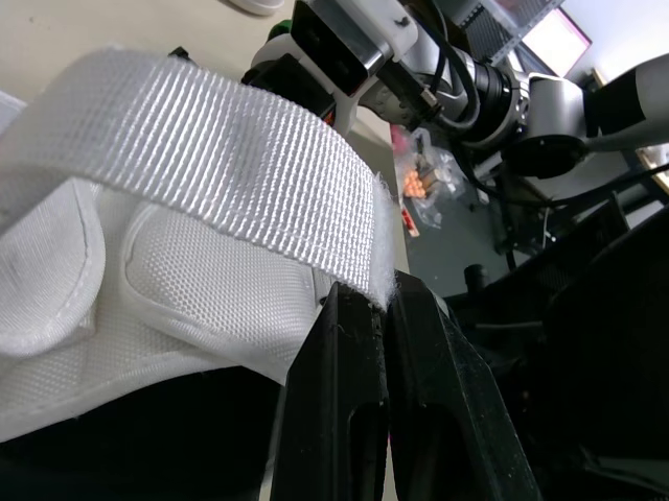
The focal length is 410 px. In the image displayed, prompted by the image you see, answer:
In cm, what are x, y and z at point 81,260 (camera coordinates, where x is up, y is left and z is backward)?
(-0.3, 7.0, -11.2)

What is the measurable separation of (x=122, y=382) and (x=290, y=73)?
158mm

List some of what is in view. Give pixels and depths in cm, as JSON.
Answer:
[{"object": "sandal", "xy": [178, 282], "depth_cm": 11.1}, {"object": "white woven strap", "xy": [210, 145], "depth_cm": 6.1}]

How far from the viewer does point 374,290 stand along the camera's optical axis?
72 millimetres

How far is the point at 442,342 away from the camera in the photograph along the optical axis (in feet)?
0.215

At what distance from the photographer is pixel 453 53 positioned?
26.9 cm

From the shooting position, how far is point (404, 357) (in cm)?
6.3

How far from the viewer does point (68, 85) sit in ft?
0.207

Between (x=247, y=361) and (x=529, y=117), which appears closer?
(x=247, y=361)

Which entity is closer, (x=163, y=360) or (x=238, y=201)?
(x=238, y=201)

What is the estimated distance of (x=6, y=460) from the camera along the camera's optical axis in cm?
11.4

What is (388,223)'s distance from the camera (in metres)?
0.080

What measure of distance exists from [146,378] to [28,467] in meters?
0.050

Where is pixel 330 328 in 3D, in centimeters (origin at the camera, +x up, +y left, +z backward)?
(-1.3, 0.1, -6.7)

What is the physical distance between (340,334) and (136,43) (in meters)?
0.265

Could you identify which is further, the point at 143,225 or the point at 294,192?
the point at 143,225

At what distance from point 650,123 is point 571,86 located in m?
0.068

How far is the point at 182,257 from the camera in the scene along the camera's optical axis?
0.381ft
